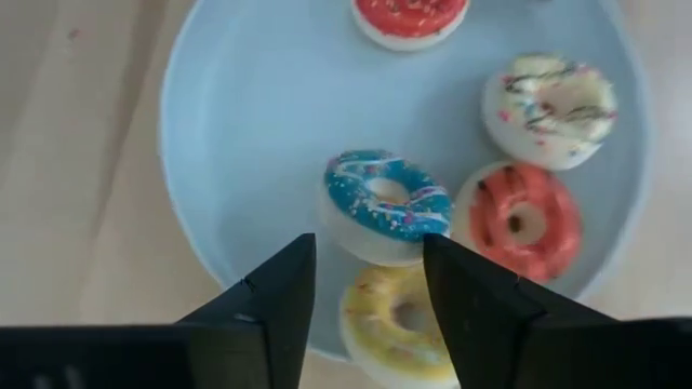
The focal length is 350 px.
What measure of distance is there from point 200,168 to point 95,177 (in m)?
0.045

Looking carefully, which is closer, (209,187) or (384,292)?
(384,292)

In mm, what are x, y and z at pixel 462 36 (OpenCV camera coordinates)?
(53, -72, 160)

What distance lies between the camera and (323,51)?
0.520 feet

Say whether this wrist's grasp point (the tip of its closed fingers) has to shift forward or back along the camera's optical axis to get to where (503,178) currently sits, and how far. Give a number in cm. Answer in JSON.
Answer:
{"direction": "forward", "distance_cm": 2.1}

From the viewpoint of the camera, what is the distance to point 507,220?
0.129 meters

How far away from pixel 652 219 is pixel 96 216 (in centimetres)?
23.9

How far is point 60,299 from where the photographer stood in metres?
0.143

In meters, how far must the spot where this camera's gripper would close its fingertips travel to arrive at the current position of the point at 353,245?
0.010

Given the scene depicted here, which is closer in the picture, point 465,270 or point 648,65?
point 465,270

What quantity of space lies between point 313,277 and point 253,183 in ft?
0.231

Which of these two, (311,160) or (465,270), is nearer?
(465,270)

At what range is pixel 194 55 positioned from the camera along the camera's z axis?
0.153 meters

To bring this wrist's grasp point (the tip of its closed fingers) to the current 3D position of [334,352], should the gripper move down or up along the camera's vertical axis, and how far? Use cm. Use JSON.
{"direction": "down", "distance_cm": 4.2}

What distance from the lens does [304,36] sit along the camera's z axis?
159 mm

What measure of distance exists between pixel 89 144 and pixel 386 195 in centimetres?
13.0

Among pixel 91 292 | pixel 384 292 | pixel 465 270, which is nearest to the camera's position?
pixel 465 270

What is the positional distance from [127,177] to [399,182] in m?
0.115

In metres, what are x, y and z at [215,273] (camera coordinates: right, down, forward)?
(-0.051, 0.032, 0.140)

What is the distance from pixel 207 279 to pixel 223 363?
0.114 meters

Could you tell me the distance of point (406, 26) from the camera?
0.141m

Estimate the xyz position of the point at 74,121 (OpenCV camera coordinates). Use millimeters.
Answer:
(-118, -32, 152)

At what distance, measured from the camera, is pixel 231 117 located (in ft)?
0.506

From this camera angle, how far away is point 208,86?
15.5 cm

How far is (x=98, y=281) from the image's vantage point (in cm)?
14.4

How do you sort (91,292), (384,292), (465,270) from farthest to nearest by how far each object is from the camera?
(91,292)
(384,292)
(465,270)

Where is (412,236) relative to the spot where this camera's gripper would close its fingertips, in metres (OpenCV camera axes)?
(0.010, -0.005, 0.001)
